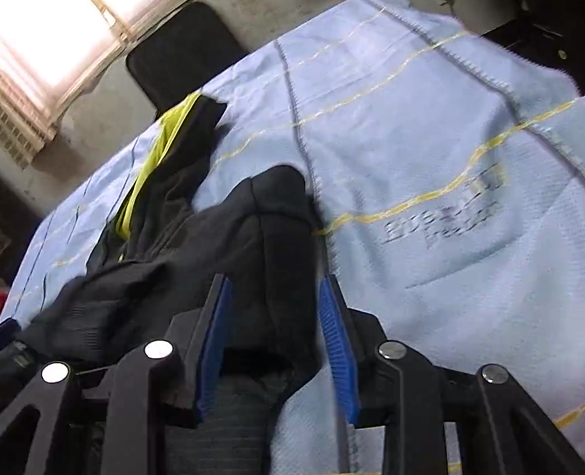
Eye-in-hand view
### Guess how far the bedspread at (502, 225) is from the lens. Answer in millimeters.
Maybe 157 mm.

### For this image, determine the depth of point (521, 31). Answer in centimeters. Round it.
Roughly 95 cm from the viewpoint.

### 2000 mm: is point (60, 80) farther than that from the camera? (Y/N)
N

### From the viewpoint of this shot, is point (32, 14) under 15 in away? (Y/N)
N

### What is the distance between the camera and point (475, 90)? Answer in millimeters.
Estimated at 216 mm.

